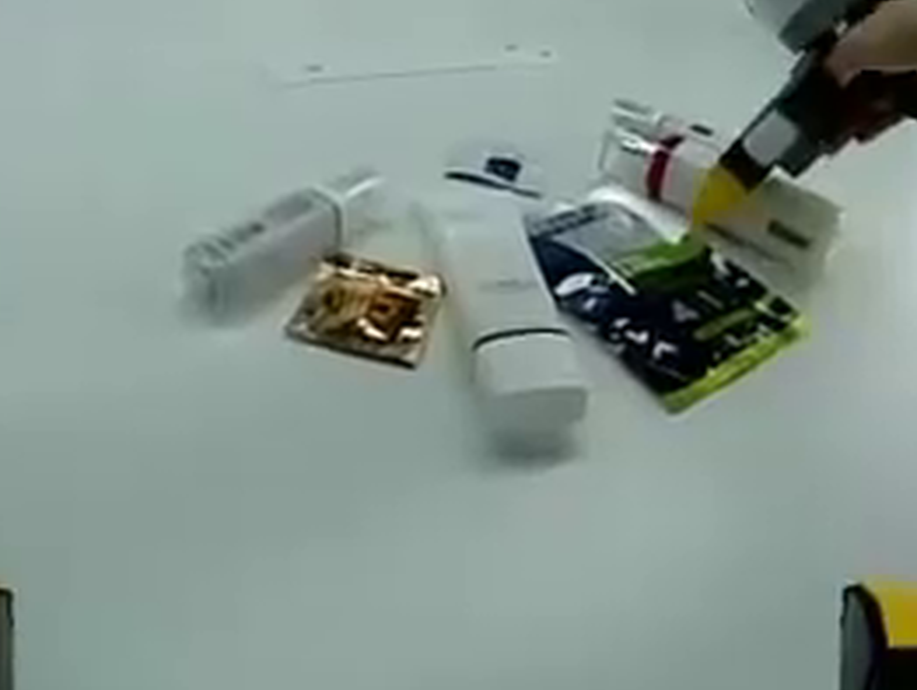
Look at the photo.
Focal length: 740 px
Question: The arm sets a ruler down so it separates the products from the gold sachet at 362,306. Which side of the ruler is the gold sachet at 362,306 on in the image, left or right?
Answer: left

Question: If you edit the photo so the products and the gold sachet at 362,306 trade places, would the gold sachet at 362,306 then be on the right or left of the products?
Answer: right

